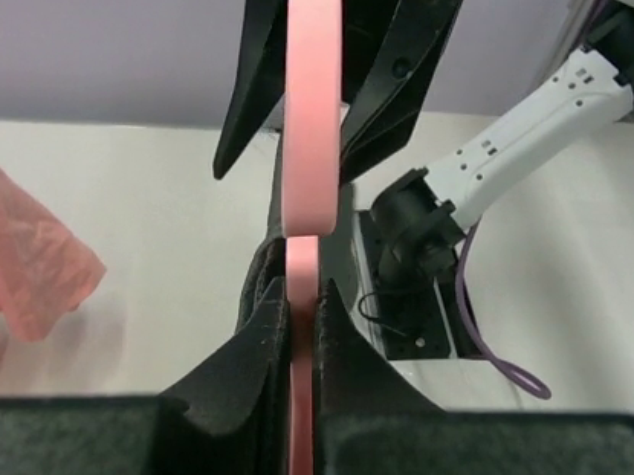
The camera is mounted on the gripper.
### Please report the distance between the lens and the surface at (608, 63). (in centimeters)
51.2 cm.

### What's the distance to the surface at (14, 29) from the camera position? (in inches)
28.3 in.

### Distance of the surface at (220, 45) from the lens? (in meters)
0.764 m.

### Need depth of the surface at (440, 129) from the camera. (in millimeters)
859 mm.

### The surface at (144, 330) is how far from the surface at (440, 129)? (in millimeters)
502 mm.

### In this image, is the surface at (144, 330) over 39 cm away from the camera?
Yes.

